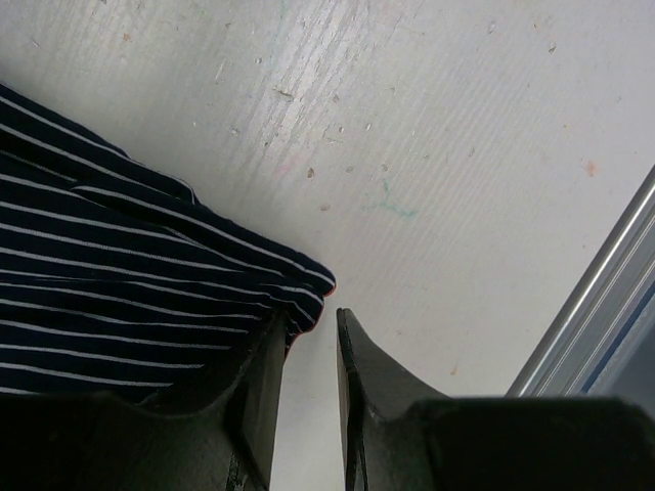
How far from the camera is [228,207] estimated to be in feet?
0.476

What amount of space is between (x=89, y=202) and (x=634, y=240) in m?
0.291

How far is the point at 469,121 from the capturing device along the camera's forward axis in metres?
0.172

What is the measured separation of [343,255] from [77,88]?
10.9cm

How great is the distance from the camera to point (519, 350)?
0.800 ft

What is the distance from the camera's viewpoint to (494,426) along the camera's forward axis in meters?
0.032

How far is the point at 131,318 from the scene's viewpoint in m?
0.140

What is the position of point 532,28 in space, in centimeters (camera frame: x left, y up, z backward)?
(-8.5, 9.4, -16.9)

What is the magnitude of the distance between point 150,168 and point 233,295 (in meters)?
0.053

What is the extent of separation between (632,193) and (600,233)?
0.030 metres

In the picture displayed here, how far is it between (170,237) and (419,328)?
12.9 centimetres

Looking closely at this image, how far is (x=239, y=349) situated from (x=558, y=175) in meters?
0.186

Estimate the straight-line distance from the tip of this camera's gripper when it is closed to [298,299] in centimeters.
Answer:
1.4

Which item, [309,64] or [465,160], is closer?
[309,64]

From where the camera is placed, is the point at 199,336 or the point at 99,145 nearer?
the point at 99,145

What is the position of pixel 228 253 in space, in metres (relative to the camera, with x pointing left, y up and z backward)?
(0.038, -0.002, -0.145)

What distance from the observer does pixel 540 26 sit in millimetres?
170

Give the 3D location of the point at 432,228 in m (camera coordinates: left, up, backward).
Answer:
(-0.045, 0.009, -0.185)

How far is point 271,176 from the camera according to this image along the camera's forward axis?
14.8 centimetres

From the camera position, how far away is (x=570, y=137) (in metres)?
0.199

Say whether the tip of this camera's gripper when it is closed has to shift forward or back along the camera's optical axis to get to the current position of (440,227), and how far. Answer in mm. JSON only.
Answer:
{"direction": "forward", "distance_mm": 38}

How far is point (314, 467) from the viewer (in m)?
0.210

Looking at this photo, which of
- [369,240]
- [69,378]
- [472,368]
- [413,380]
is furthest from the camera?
[472,368]

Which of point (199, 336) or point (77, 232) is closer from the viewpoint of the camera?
point (77, 232)

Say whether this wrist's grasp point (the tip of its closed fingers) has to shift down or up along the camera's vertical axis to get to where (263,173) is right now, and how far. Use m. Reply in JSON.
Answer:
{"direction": "up", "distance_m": 0.052}

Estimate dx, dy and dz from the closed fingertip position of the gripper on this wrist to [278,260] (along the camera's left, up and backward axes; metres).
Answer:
(0.013, 0.020, -0.006)

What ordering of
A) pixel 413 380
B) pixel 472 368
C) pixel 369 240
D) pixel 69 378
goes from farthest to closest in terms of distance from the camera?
pixel 472 368 > pixel 369 240 > pixel 69 378 > pixel 413 380
